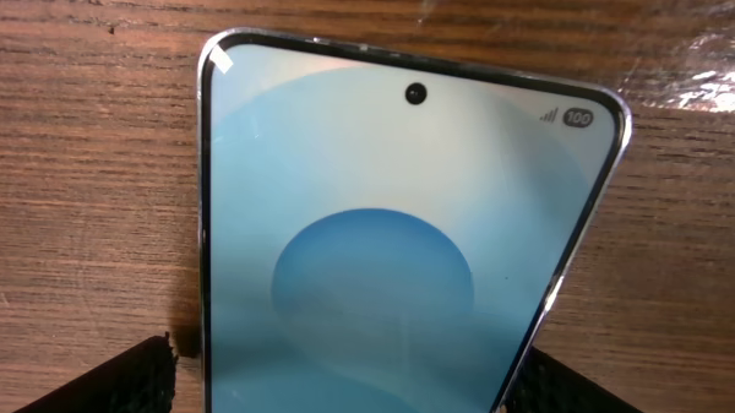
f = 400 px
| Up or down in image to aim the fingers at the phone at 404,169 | up |
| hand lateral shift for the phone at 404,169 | right: 12 millimeters |
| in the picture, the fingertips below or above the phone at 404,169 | below |
